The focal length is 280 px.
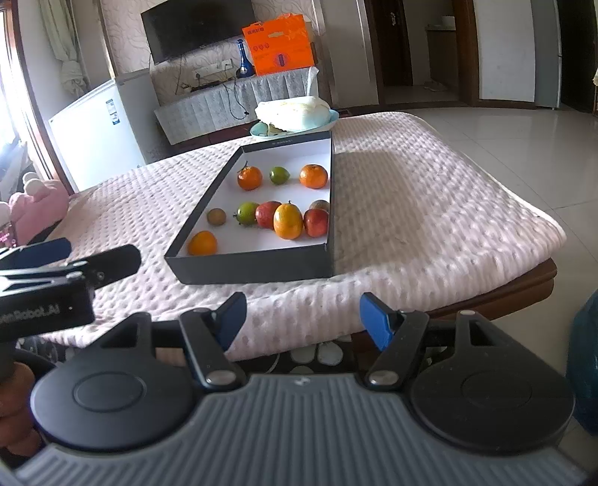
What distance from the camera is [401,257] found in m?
0.25

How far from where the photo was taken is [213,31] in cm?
169.9

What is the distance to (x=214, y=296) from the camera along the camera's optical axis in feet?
0.89

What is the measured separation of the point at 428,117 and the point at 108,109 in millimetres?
2519

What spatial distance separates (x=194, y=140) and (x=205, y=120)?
18.6 cm

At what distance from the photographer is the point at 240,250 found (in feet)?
1.05

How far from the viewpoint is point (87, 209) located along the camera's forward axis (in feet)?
1.85

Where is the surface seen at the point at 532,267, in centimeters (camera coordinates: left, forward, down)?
(-22.2, 19.8, 3.6)

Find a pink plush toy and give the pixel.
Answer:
[35,208]

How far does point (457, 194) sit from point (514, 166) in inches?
57.93

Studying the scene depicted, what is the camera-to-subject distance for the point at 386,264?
0.806 feet

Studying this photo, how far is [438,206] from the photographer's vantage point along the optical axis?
1.019 feet

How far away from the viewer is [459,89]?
2245 millimetres

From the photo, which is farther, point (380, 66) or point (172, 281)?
point (380, 66)

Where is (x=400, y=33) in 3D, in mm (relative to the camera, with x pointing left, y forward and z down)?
(-1188, 2626, -2406)

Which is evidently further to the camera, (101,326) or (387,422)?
(101,326)

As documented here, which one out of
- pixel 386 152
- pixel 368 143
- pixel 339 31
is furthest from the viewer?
pixel 339 31

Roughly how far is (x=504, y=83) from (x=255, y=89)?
2354mm
